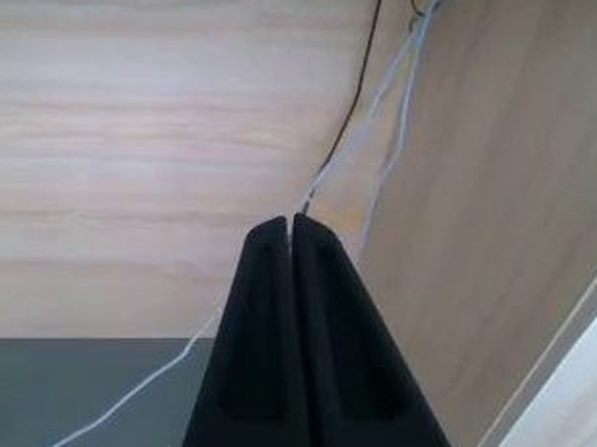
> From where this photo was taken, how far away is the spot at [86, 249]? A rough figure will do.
~104 cm
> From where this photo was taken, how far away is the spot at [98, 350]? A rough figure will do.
~116 cm
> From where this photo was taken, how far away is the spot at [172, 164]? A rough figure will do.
~94 cm
